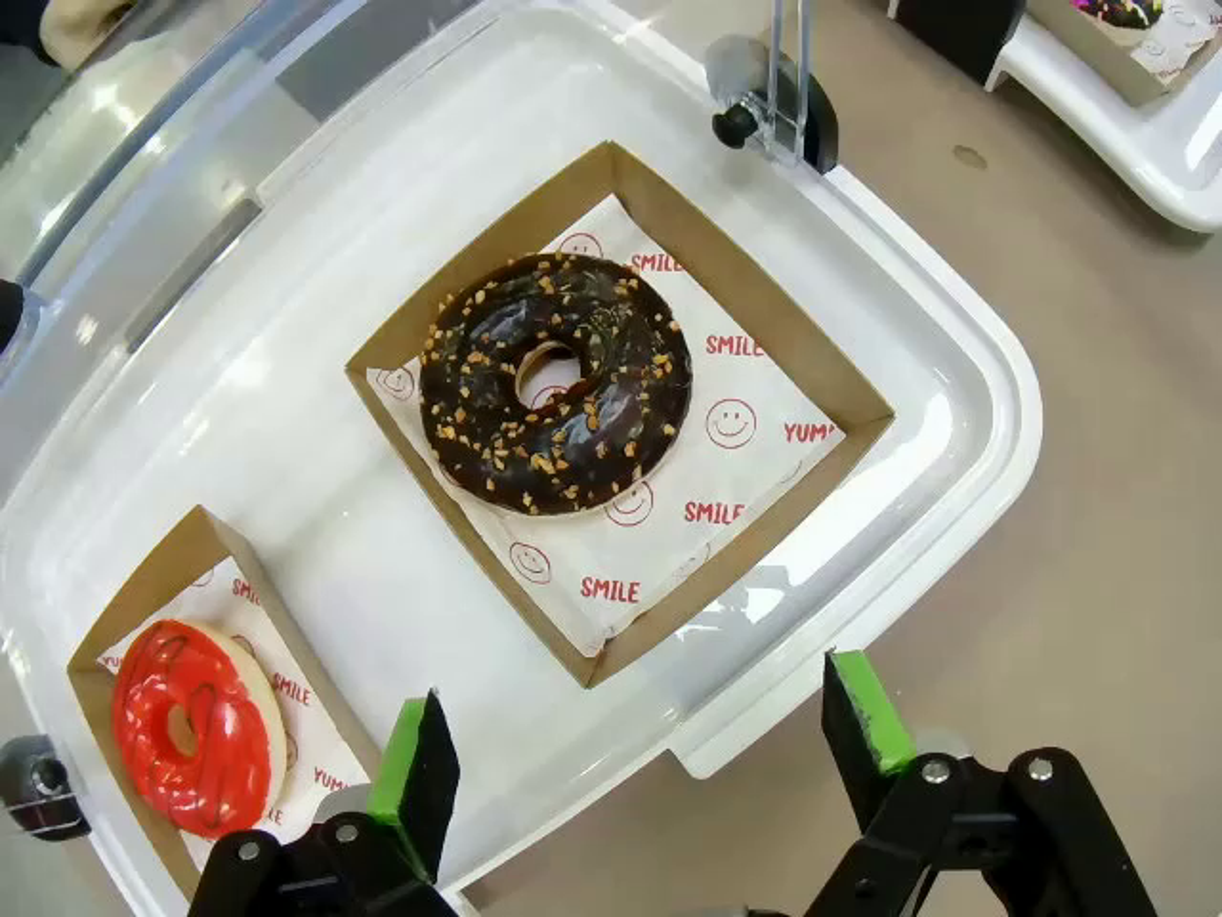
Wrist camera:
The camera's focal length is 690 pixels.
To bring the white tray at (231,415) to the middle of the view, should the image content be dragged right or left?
right
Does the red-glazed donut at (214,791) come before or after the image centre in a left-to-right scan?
before
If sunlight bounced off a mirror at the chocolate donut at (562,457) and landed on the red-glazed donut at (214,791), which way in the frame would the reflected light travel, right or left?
left
